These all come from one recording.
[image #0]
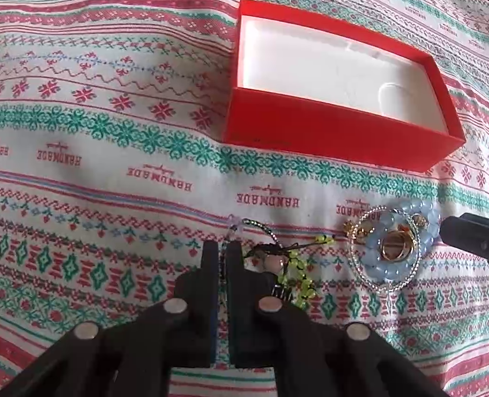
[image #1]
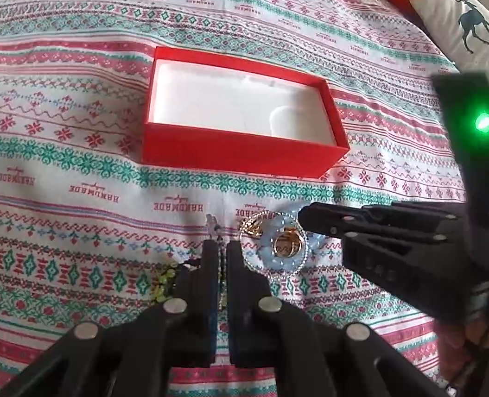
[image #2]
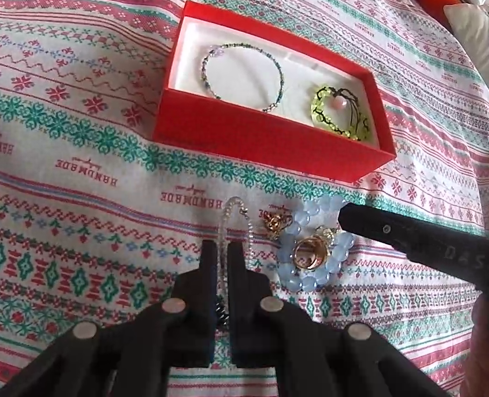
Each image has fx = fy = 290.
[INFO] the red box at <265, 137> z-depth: 17.7 cm
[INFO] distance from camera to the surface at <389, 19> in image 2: 36.9 cm
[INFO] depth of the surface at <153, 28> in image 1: 27.2 cm
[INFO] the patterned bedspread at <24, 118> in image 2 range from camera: 13.0 cm
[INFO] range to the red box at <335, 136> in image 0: 17.1 cm
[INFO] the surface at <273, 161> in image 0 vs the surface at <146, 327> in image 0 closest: the surface at <146, 327> in image 0
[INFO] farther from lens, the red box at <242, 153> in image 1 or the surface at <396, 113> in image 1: the surface at <396, 113> in image 1
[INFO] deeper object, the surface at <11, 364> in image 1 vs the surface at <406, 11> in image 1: the surface at <406, 11> in image 1
